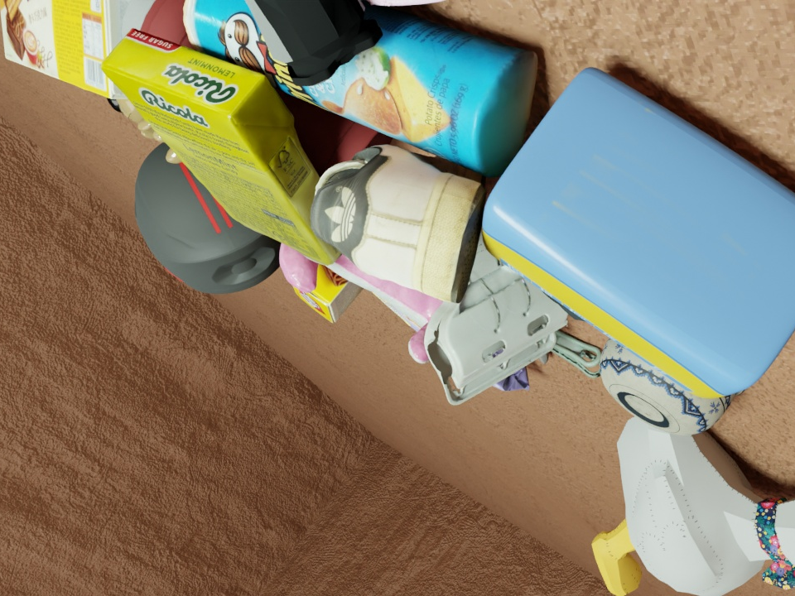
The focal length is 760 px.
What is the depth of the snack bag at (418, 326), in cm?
87.8
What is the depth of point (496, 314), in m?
0.596
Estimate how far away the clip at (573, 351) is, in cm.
74.9
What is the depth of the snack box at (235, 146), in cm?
54.5
